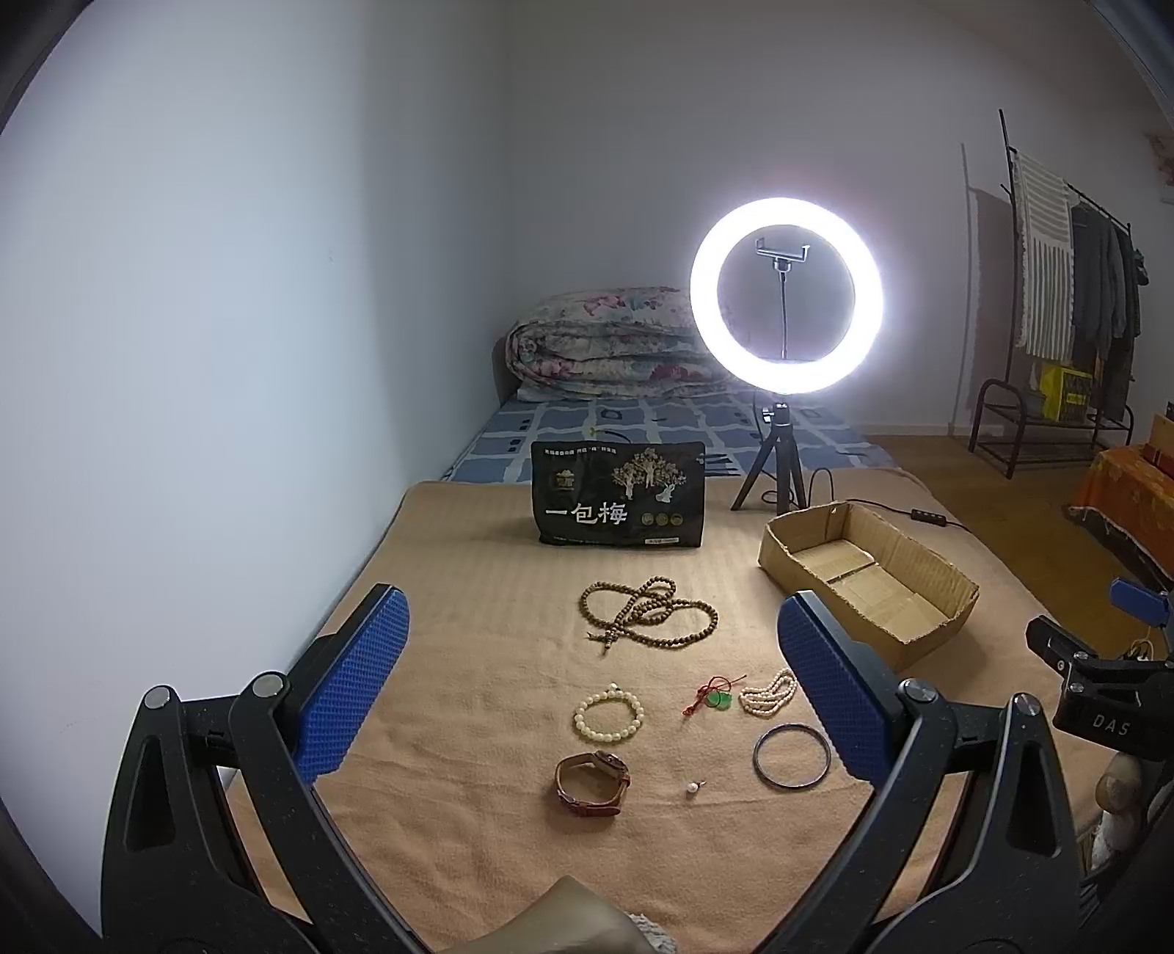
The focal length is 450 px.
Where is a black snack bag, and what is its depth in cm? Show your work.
Pixel: (596, 492)
Opposite edges: (532, 492), (704, 494)
Size in the image = √((704 − 532)² + (494 − 492)²) = 172 px
Real size ≈ 23.6 cm
Depth = focal length × real size / size in the image = 450 × 23.6 / 172 = 61.7 cm
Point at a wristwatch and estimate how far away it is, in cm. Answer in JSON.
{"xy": [605, 763], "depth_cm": 30.9}
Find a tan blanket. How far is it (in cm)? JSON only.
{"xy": [442, 800], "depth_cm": 28.2}
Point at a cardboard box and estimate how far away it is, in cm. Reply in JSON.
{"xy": [890, 591], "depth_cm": 47.0}
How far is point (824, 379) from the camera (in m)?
0.544
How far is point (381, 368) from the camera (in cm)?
68.2
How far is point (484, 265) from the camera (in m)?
1.226
